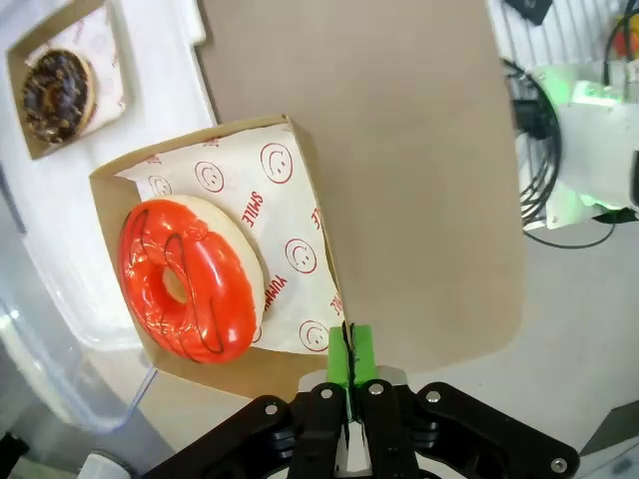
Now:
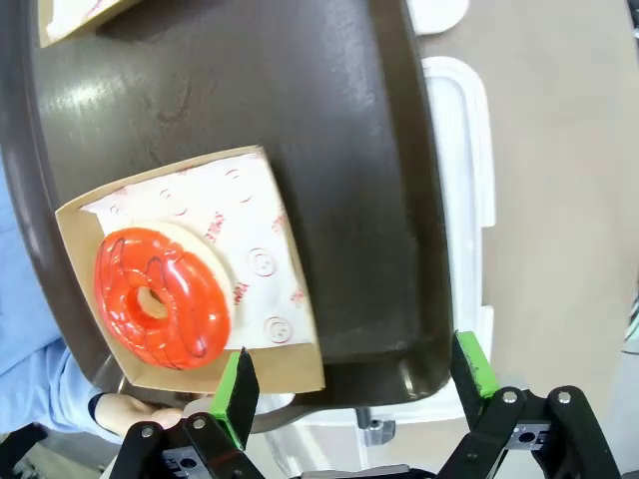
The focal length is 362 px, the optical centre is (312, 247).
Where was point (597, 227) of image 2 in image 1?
[423, 20]
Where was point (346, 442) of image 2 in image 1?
[144, 375]
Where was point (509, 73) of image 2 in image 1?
out of view
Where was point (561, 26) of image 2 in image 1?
out of view
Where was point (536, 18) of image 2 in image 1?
out of view
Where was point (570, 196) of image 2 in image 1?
out of view
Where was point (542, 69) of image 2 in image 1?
out of view
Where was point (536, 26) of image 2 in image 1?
out of view
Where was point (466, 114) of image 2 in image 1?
out of view
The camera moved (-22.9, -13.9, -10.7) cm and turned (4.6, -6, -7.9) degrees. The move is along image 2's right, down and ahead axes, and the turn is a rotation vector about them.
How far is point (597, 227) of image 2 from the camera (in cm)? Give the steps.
Match in image 1: (423, 20)
Lens distortion: too large to triangulate
Depth by eye ≈ 38.3 cm
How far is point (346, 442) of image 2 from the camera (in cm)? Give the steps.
Match in image 1: (144, 375)
Lens distortion: too large to triangulate
Depth by eye ≈ 48.9 cm
